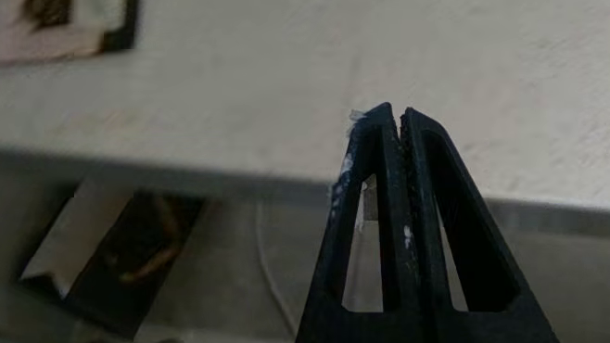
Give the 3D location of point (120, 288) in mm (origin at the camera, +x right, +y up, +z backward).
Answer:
(-322, -205, -1079)

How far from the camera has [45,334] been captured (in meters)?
1.111

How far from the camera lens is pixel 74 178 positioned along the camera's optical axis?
0.371m

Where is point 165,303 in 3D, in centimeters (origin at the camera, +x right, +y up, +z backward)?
(-27.4, -25.9, -120.7)

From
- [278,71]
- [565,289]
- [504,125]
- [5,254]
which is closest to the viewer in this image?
[504,125]

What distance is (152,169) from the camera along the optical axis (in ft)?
1.140

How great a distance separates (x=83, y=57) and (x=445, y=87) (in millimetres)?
225

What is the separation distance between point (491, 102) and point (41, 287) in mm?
886

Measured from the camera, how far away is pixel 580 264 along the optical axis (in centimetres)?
113.0

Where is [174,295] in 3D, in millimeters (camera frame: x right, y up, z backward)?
(-257, -244, -1213)

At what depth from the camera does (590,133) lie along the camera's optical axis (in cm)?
32.0

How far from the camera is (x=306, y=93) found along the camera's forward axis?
352mm

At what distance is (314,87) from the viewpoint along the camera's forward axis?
0.353 meters

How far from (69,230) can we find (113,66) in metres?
0.708

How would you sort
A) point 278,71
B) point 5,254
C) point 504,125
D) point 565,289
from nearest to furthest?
point 504,125 → point 278,71 → point 5,254 → point 565,289

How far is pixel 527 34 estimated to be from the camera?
1.164ft

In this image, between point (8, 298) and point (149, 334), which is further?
point (149, 334)

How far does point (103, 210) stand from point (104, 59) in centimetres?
68.8

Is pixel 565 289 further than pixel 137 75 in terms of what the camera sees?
Yes

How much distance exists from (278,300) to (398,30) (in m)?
0.896

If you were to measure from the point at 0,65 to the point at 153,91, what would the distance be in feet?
0.347

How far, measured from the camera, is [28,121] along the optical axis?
36.4 centimetres

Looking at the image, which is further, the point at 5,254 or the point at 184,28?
the point at 5,254
